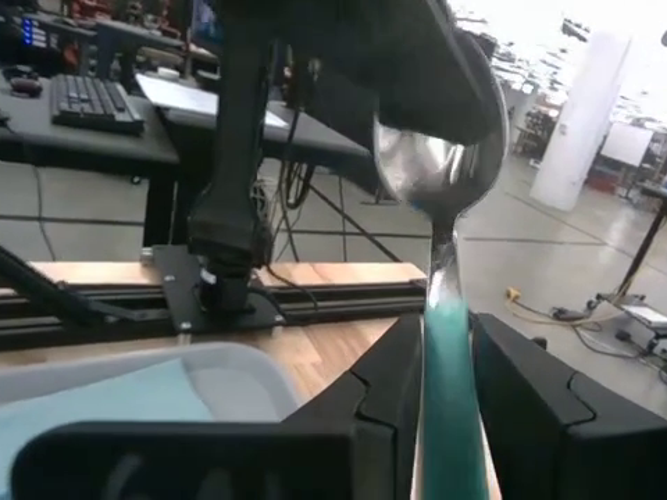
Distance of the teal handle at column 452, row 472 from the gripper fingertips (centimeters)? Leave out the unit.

3.3

